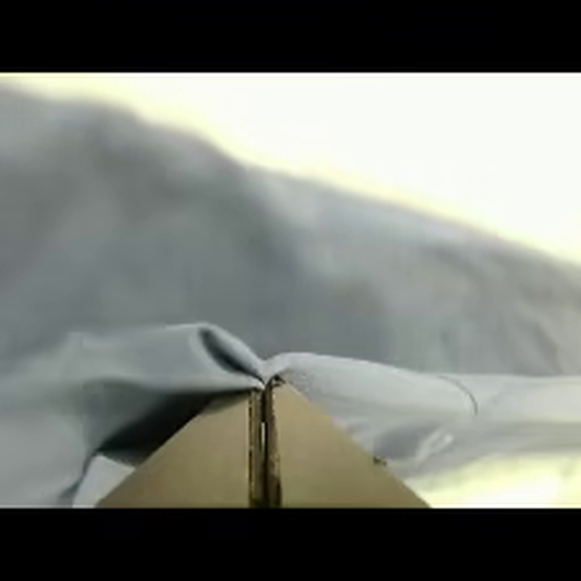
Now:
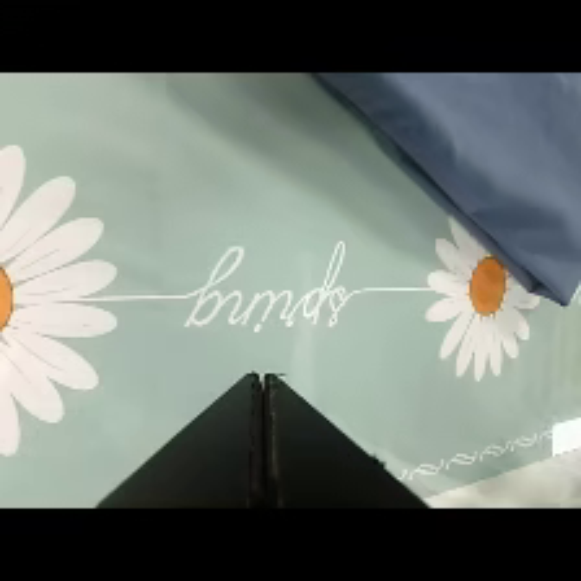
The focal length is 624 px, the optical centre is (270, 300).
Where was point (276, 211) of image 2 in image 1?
out of view
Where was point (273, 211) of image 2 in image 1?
out of view
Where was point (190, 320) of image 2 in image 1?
out of view
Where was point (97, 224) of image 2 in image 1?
out of view
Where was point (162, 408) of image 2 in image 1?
out of view
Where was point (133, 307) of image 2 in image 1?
out of view
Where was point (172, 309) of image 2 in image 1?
out of view
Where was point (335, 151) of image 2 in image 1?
out of view
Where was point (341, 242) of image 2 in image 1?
out of view
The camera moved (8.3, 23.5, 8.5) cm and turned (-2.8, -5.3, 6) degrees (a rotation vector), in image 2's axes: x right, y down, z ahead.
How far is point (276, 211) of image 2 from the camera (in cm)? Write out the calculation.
In image 1: out of view, so can't triangulate
Depth by eye ≈ 30.3 cm
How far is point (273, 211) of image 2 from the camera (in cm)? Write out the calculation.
In image 1: out of view, so can't triangulate
Depth by eye ≈ 30.3 cm
